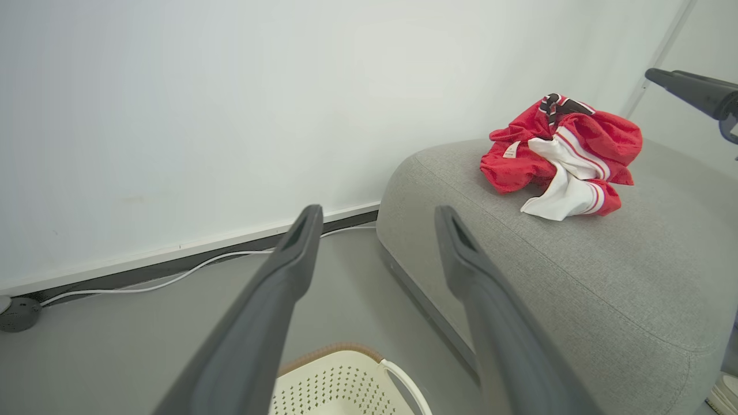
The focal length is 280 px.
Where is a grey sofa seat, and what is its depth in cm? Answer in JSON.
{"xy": [624, 278], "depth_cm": 32.1}
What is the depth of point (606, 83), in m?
1.136
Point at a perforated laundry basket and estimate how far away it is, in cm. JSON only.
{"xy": [334, 382], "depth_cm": 40.7}
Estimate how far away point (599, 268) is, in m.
0.335
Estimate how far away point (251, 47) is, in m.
0.432
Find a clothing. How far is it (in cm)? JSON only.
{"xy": [567, 147], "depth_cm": 38.0}
